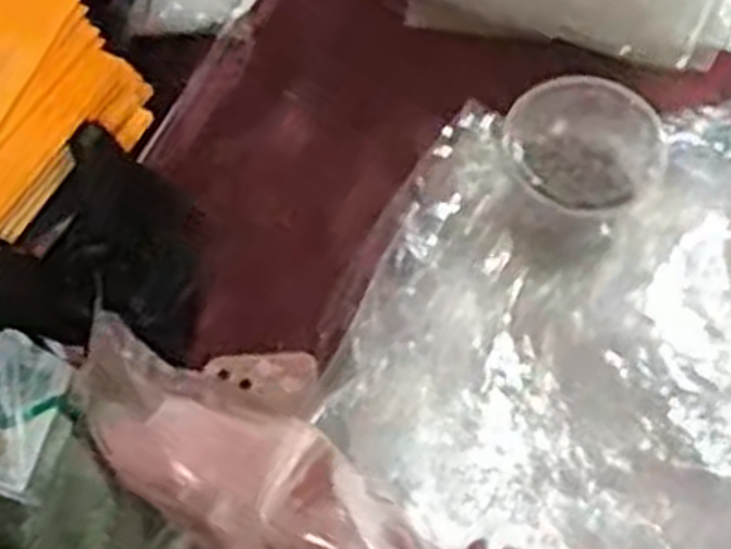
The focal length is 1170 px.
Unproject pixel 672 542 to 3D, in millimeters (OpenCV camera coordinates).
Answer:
(191, 167, 718)

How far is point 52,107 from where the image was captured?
760 mm

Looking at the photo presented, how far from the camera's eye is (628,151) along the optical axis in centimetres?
82.2

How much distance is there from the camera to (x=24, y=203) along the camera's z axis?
757 mm

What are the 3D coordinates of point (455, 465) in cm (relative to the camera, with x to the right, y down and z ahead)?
(5.8, 12.1, 74.3)

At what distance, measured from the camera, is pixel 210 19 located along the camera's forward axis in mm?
952

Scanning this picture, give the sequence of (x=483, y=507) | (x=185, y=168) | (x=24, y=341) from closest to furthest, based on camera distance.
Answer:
(x=483, y=507)
(x=24, y=341)
(x=185, y=168)

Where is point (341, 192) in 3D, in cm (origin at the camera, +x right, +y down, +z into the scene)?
(-1.9, -6.5, 93.7)

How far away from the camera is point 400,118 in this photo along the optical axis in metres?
0.953

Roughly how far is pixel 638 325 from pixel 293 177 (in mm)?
300

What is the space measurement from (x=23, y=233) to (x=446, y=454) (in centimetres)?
30.5

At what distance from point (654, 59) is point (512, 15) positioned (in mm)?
172

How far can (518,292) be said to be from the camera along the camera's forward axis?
32.00 inches

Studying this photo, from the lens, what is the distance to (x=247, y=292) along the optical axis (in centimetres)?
87.7

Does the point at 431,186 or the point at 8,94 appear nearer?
the point at 8,94

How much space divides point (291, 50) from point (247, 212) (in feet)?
0.479

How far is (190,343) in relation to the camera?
0.824 meters

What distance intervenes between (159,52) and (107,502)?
356mm

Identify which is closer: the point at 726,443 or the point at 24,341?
the point at 726,443

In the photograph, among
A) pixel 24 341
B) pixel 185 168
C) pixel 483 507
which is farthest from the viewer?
pixel 185 168

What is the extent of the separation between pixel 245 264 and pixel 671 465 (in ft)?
1.134

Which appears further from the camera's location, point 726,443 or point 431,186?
point 431,186

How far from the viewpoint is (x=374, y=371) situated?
76.7 centimetres
